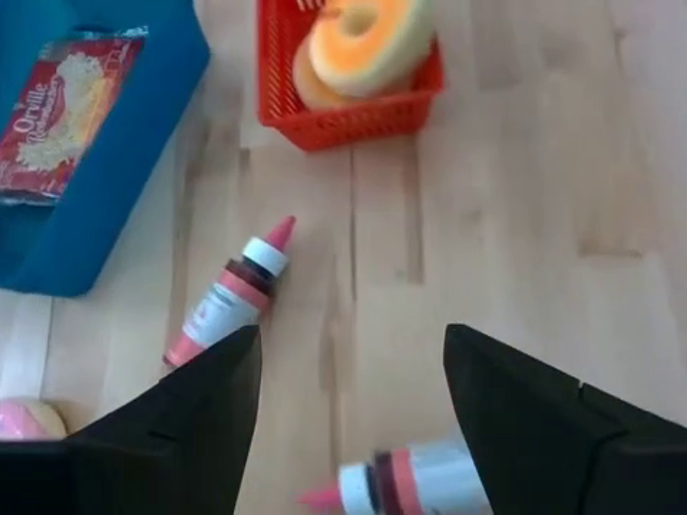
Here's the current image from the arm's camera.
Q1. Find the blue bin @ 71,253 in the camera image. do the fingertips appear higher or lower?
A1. Lower.

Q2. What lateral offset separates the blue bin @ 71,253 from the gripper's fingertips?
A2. 0.175 m to the left.

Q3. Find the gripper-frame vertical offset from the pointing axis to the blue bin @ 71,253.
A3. 0.048 m down.

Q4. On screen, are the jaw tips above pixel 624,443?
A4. Yes.

